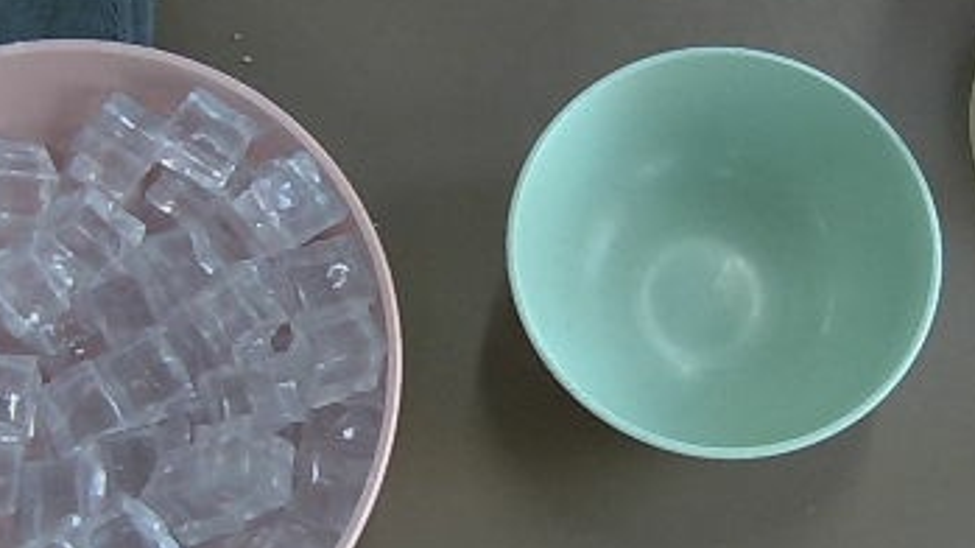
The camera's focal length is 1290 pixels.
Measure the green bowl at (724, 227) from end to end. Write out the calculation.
Physical span ~ 13.3 cm
Opposite edges: (509, 253), (940, 253)
Span in the image = 940 - 509 = 431 px
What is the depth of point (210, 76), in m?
0.371
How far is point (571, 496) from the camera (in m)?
0.435
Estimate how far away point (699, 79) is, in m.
0.420
